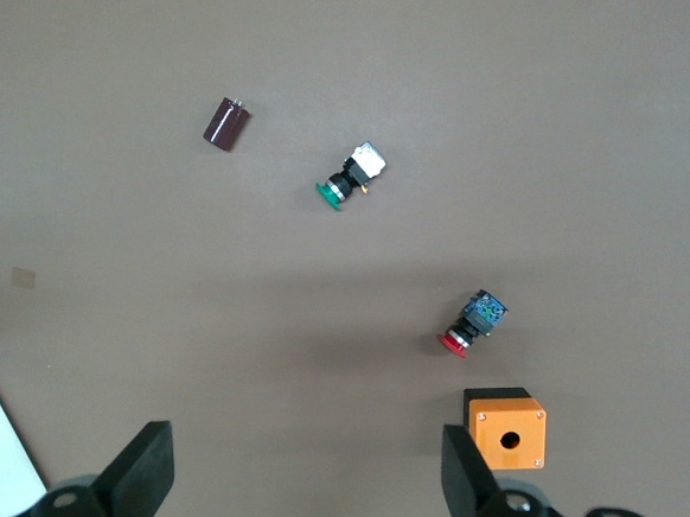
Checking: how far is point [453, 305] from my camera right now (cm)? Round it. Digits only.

55

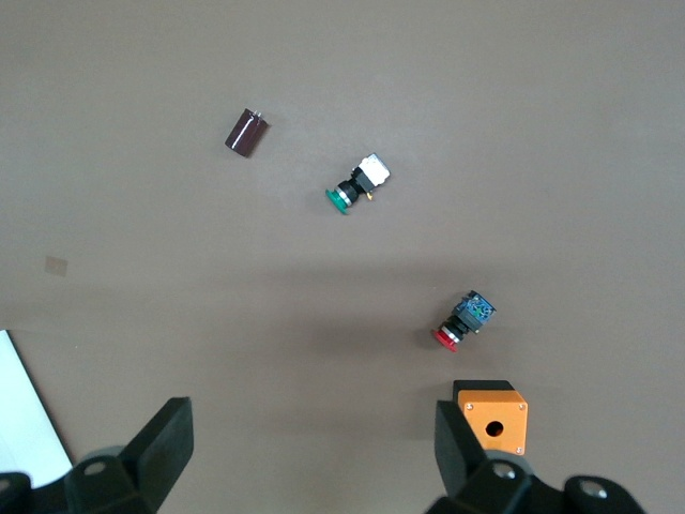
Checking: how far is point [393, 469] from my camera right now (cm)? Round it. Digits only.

59

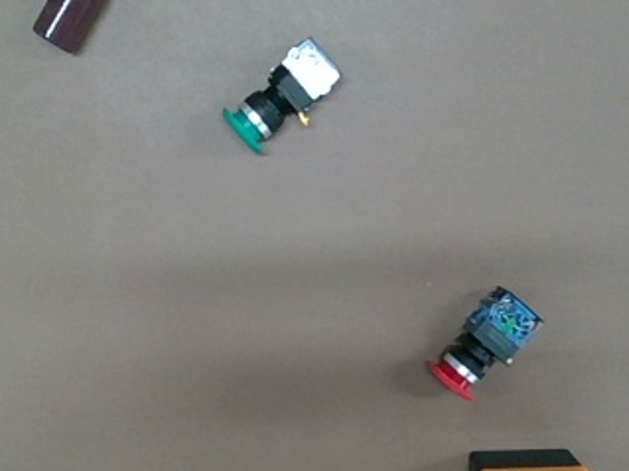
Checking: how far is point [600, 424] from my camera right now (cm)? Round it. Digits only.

57

